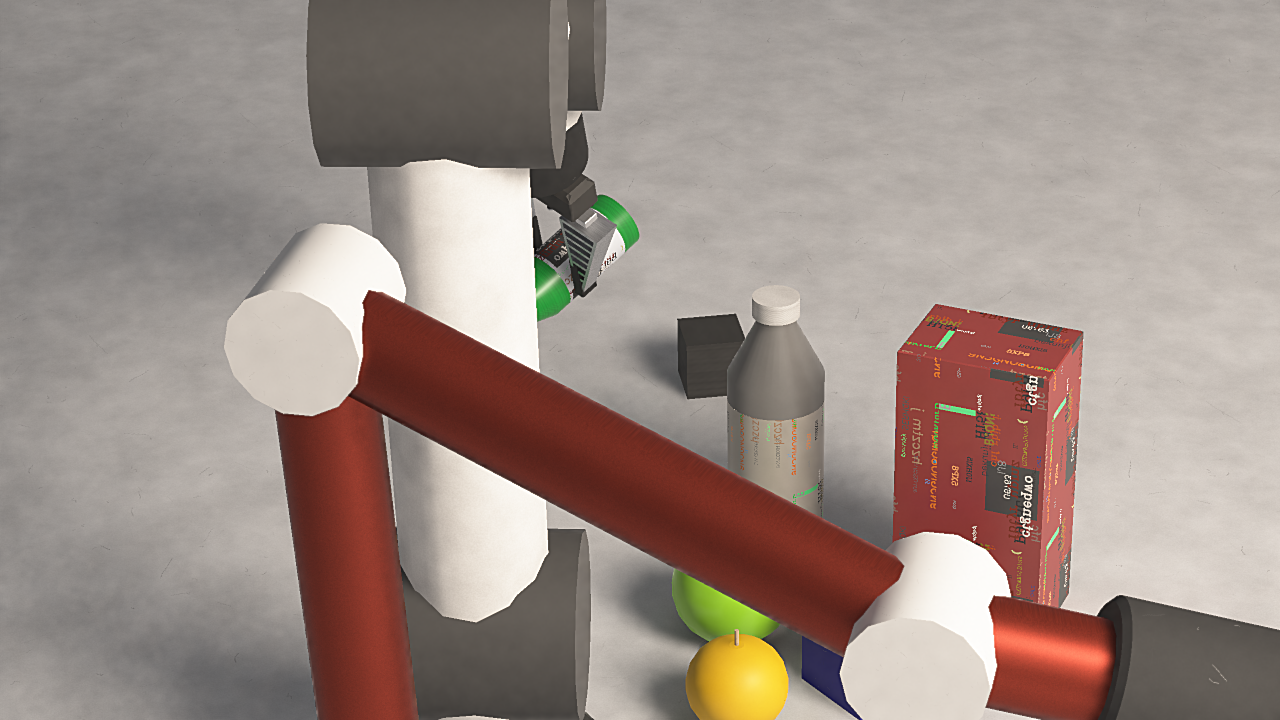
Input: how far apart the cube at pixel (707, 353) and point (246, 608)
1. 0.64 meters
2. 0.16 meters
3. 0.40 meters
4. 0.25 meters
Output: 3.
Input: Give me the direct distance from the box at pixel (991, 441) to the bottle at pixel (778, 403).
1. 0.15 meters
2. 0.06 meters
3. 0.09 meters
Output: 1.
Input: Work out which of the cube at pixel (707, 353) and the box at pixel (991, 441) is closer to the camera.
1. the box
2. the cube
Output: 1.
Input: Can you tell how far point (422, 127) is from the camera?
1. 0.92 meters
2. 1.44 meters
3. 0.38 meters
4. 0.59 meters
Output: 2.
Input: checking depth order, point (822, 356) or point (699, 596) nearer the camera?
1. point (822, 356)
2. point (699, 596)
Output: 2.
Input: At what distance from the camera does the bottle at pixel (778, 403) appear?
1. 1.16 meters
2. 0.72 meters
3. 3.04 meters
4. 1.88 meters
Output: 4.
